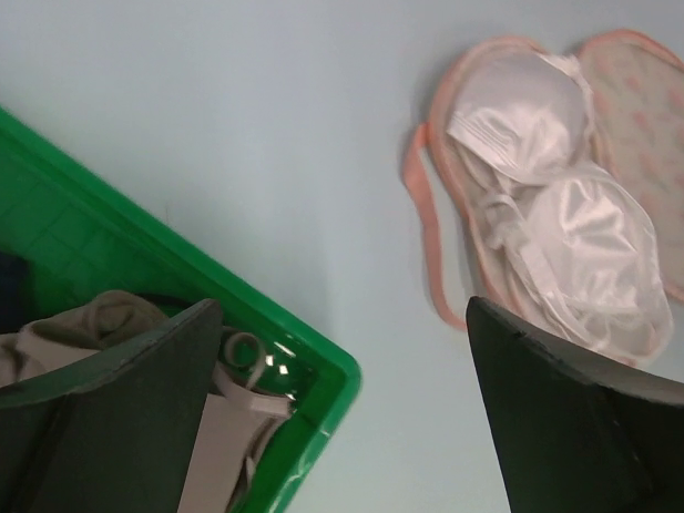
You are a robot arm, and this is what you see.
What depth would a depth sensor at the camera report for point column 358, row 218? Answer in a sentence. From where the picture was taken, point column 358, row 218 is about 359 mm away.
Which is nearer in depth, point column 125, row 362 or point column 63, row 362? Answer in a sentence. Between point column 125, row 362 and point column 63, row 362, the one more in the foreground is point column 125, row 362.
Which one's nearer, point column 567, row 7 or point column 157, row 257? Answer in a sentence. Between point column 567, row 7 and point column 157, row 257, the one more in the foreground is point column 157, row 257.
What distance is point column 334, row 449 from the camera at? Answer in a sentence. From the viewpoint of this photo, point column 334, row 449 is 318 mm away.
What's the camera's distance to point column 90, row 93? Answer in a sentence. Measured from the camera, point column 90, row 93 is 329 mm away.
